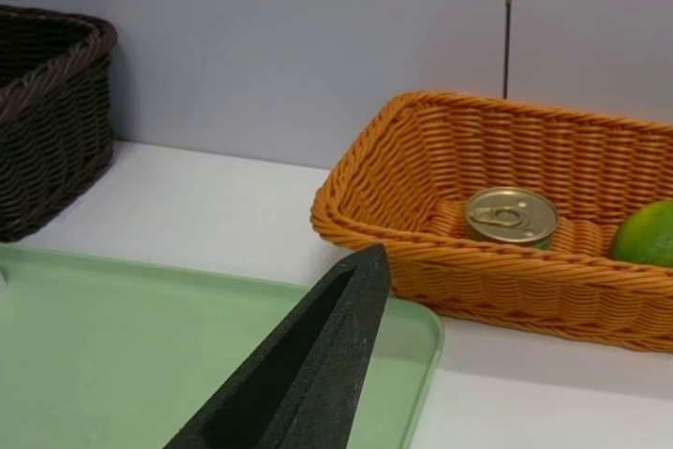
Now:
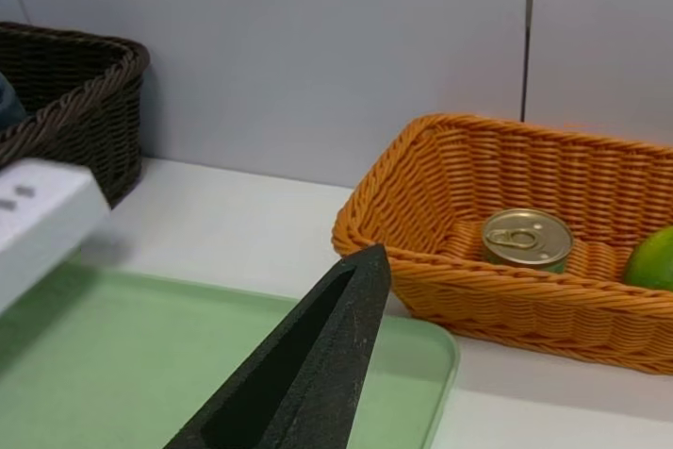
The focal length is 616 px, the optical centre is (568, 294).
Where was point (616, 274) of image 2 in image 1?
[602, 252]
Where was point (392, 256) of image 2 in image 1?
[378, 239]
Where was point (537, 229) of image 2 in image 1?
[522, 207]
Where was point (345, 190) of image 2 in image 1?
[323, 171]
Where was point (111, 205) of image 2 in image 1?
[82, 190]
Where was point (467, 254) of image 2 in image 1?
[451, 233]
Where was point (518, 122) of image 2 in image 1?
[501, 98]
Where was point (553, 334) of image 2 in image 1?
[539, 312]
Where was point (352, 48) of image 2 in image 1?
[327, 24]
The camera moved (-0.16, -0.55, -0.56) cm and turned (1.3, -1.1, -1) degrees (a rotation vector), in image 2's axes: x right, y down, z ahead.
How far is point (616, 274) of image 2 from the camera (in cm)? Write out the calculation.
In image 1: (602, 252)
Lens distortion: small
Without the rotation = (602, 252) rotated by (-1.3, 1.1, 1) degrees = (614, 267)
Disparity in y = 267 - 274 = -7 px, too small to triangulate
Estimated depth ≈ 49.0 cm
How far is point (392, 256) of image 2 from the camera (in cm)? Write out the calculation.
In image 1: (378, 239)
Lens distortion: small
Without the rotation = (378, 239) rotated by (-1.3, 1.1, 1) degrees = (392, 250)
Disparity in y = 250 - 256 = -6 px, too small to triangulate
Estimated depth ≈ 35.5 cm
